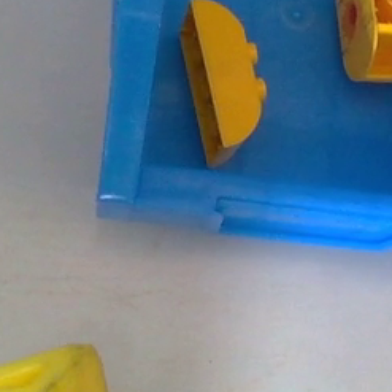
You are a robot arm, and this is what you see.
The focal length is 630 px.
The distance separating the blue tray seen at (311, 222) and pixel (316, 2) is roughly 126 millimeters.
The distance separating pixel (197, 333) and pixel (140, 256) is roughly 38 millimeters.
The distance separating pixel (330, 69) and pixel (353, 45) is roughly 22 millimeters.
